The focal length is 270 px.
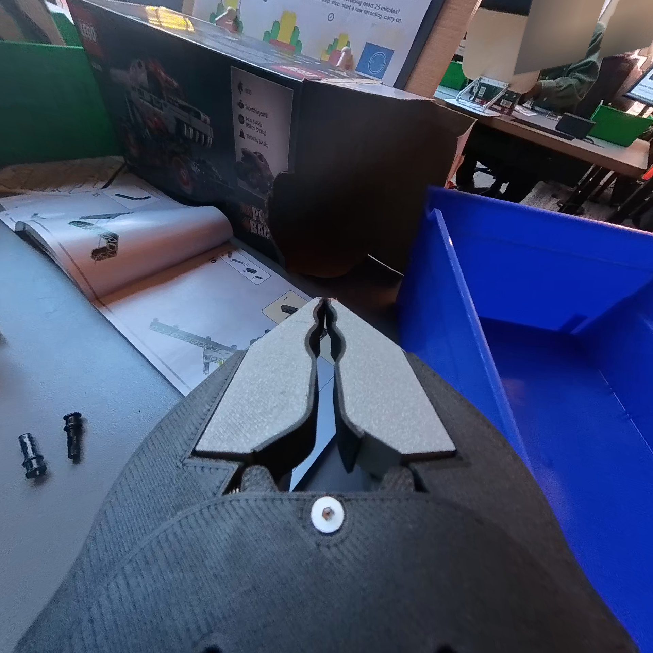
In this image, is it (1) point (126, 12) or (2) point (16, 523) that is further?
(1) point (126, 12)

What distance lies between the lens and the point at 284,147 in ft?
0.626

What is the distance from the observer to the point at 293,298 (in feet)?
0.792

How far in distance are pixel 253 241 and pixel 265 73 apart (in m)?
0.130

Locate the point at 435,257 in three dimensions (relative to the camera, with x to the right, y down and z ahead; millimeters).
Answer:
(64, -41, 162)

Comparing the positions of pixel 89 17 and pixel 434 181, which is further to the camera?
pixel 89 17

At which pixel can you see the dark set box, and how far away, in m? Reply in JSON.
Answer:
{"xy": [247, 123], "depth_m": 0.197}

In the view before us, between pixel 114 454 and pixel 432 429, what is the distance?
0.167 metres

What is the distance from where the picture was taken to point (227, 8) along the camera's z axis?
0.313 metres

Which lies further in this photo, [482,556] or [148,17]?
[148,17]

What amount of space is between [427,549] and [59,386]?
21.4 cm

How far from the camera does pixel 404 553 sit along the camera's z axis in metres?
0.045

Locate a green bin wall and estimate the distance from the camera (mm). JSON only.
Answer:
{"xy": [42, 106], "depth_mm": 287}

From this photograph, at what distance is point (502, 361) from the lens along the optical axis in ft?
0.769

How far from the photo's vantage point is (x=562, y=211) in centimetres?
143.3

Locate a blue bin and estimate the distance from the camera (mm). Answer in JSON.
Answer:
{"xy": [530, 353], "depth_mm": 245}

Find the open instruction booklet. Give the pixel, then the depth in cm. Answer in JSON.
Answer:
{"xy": [169, 282], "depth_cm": 22.8}

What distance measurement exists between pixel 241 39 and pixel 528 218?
0.268 metres

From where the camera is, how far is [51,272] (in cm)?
21.8

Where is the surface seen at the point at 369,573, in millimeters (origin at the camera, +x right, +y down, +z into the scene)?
(7, 39, 43)

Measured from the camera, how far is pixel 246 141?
0.677ft
